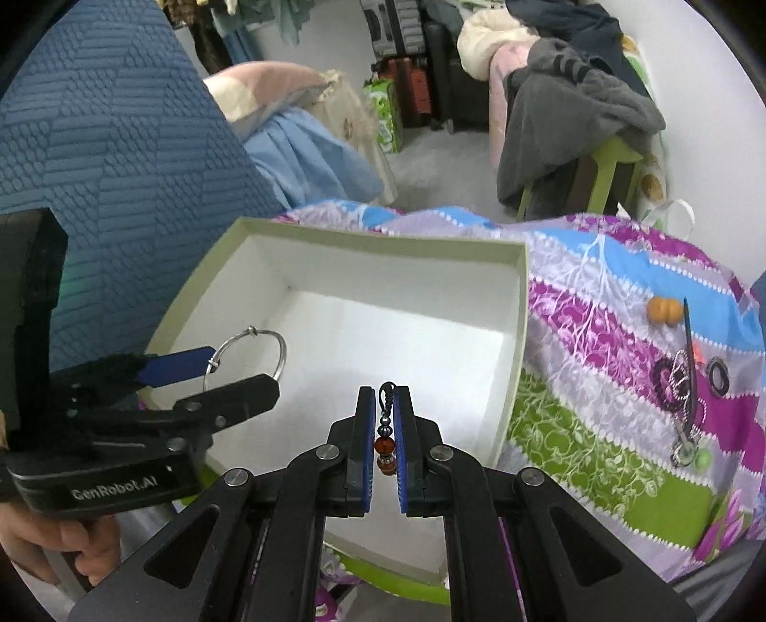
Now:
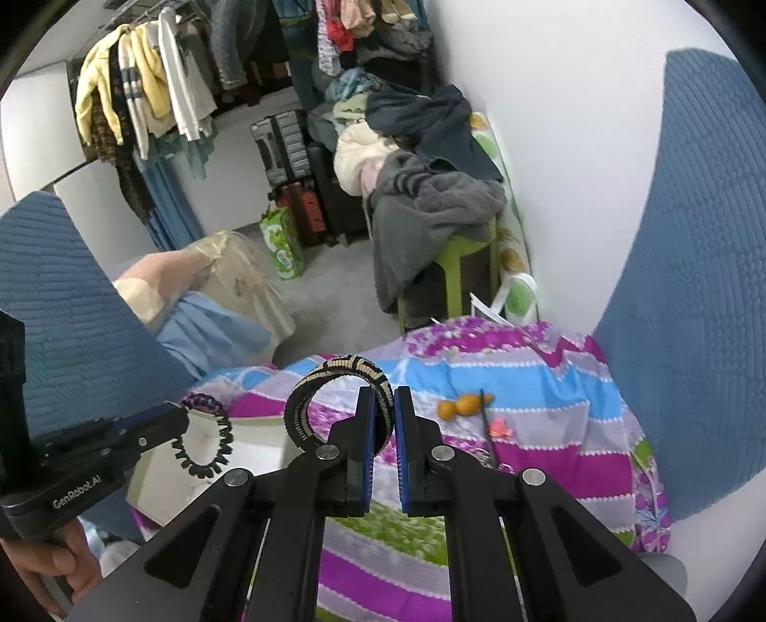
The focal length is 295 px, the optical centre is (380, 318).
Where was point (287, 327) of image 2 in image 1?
[389, 193]
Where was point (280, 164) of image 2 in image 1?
[390, 36]
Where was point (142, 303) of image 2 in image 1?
[228, 99]
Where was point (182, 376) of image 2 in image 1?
[268, 202]
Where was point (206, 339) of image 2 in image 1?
[304, 170]
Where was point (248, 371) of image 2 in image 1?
[368, 207]
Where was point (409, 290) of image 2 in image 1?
[540, 182]
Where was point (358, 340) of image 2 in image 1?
hidden
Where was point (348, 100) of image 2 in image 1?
out of view
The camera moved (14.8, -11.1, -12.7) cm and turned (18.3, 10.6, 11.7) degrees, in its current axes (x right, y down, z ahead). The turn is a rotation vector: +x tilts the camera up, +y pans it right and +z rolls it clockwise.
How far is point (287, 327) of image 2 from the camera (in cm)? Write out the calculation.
In image 1: (389, 193)
Lens distortion: too large to triangulate
Estimated depth ≈ 99.7 cm
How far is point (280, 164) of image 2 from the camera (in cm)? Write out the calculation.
In image 1: (390, 36)
Lens distortion: too large to triangulate
Estimated depth ≈ 134.9 cm
